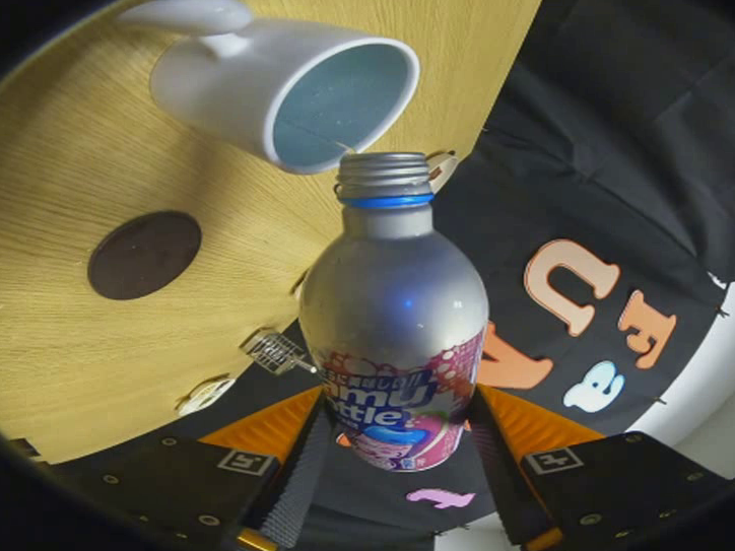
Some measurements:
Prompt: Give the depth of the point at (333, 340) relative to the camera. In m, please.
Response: 0.097

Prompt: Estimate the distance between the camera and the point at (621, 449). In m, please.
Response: 0.057

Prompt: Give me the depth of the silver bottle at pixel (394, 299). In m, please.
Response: 0.089

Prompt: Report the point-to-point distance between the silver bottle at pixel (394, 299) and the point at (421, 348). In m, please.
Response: 0.019

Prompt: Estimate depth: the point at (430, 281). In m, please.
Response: 0.091

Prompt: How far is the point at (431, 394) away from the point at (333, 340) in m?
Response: 0.040

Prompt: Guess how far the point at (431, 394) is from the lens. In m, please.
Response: 0.102

